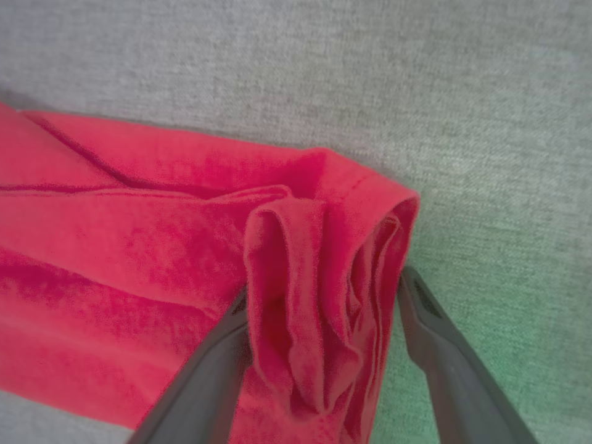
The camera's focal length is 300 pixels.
nearest pick (pixel (438, 319), pixel (250, 155)): Pixel (438, 319)
pixel (555, 20) observed depth: 0.077 m
depth to pixel (560, 105): 0.078 m
